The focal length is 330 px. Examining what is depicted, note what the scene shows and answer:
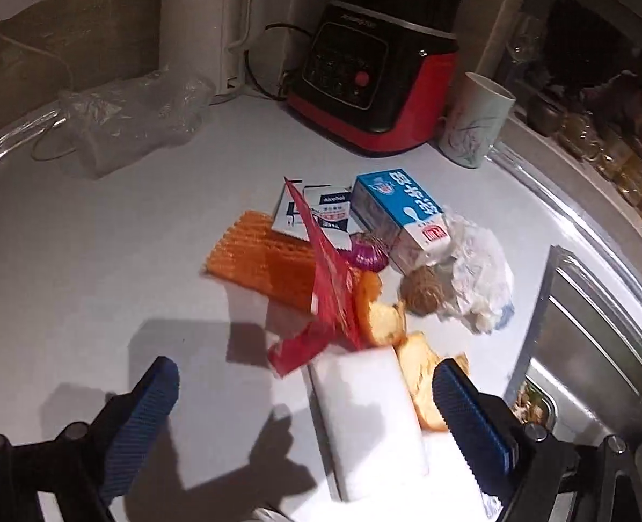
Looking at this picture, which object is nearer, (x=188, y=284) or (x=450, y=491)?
(x=450, y=491)

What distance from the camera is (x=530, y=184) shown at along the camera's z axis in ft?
1.603

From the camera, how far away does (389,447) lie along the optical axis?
189 mm

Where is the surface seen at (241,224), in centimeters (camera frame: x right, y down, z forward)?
(-6.7, -3.2, 27.6)

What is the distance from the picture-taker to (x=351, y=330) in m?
0.228

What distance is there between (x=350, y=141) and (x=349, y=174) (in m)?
0.083

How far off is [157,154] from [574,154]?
2.221ft

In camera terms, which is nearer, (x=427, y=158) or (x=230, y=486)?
(x=230, y=486)

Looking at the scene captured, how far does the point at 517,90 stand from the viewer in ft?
1.749

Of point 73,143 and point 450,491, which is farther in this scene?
point 73,143

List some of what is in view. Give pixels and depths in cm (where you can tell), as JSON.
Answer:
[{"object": "clear plastic bag", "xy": [133, 120]}, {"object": "blue-white carton", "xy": [402, 210], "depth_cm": 30.4}, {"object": "white kettle", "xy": [203, 28], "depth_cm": 35.7}, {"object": "white foam block", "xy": [364, 420], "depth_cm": 19.6}, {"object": "red wrapper", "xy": [326, 270]}, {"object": "red-black blender", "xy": [376, 71], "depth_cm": 35.5}]

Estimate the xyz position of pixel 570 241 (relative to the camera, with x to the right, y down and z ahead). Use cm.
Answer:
(41.4, -3.7, 43.1)

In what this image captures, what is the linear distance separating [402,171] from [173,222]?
245 mm

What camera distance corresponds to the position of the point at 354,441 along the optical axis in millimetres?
188

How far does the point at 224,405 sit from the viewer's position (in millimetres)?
203

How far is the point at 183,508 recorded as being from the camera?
15.1cm

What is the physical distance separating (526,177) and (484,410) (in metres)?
0.555

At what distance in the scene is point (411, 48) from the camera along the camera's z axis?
328 mm
